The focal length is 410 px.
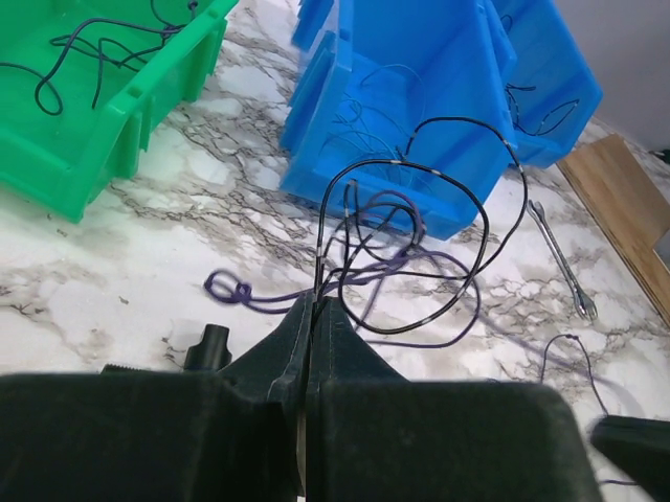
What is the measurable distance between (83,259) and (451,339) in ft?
0.903

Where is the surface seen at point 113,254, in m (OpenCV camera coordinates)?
(-0.136, -0.001, 0.246)

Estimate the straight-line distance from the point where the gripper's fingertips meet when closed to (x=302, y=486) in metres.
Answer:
0.076

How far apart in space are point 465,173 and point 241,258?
0.189 meters

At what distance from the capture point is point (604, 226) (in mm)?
541

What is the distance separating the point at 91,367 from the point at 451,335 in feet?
0.858

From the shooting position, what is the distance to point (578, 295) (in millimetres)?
455

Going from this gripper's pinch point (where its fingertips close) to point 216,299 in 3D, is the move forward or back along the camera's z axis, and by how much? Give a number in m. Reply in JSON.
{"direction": "forward", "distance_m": 0.116}

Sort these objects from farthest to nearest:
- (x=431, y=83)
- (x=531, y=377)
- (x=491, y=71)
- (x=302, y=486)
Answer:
(x=431, y=83) → (x=531, y=377) → (x=491, y=71) → (x=302, y=486)

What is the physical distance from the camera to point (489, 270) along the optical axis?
1.323 ft

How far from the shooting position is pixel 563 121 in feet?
1.508

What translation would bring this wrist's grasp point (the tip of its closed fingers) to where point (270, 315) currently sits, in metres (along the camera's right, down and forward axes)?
(-0.039, 0.021, 0.128)

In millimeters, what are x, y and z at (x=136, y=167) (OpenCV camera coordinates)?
(-128, -56, 260)

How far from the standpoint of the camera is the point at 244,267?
28.3 cm

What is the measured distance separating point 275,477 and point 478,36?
0.399 meters

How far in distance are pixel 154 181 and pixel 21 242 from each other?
0.278 ft

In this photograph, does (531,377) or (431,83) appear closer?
(531,377)

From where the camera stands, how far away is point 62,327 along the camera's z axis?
8.62 inches

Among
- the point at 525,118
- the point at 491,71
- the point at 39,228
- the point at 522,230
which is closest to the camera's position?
the point at 39,228

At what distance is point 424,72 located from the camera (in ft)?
1.430

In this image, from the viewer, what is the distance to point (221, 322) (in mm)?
260

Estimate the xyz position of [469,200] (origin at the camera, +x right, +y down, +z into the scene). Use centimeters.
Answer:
(10.2, -4.3, 31.8)

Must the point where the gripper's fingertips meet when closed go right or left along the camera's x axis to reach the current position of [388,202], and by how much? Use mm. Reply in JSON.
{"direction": "right", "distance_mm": 44}

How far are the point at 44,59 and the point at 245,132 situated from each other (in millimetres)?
140

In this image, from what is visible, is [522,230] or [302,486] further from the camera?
[522,230]

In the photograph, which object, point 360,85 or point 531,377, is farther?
point 360,85

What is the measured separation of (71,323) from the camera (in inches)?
8.73
